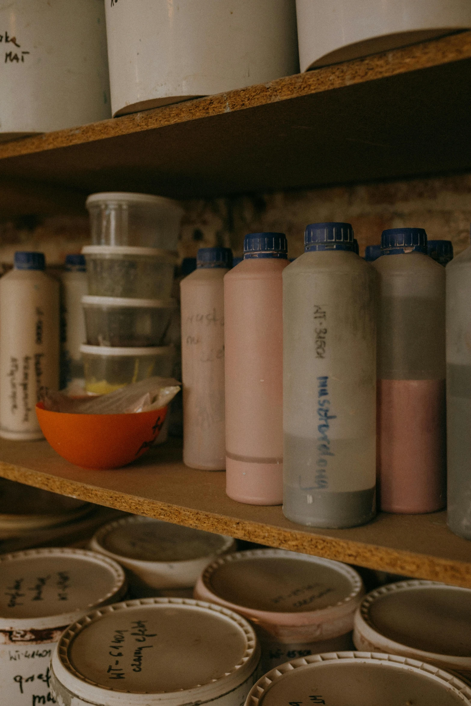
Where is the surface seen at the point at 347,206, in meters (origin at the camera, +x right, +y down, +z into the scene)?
(0.23, -0.30, 1.19)

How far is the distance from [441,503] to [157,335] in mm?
635

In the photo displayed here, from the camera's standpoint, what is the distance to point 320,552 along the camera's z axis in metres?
0.66

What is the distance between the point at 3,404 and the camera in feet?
3.99

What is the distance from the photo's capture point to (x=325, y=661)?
0.85m

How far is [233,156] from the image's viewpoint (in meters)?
0.98

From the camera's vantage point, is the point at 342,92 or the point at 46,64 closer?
the point at 342,92

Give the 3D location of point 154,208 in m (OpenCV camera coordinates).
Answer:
(-0.16, -0.29, 1.16)

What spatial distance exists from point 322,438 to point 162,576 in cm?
62

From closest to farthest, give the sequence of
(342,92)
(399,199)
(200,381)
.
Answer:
(342,92) < (200,381) < (399,199)

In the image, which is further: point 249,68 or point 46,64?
point 46,64

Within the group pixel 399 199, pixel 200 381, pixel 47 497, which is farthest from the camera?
pixel 47 497

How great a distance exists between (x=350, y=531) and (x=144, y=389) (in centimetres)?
50

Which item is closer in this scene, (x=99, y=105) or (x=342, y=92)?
(x=342, y=92)

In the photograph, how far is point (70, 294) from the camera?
1276 mm

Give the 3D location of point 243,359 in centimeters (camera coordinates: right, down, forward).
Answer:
(1, 1, 78)

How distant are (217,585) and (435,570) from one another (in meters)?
0.58

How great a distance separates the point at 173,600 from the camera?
1043mm

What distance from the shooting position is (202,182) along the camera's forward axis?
47.7 inches

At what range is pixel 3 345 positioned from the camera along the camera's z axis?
1.21 metres

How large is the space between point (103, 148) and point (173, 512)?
0.59 m

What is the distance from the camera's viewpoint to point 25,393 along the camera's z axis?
120 centimetres

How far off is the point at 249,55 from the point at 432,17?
0.90 feet
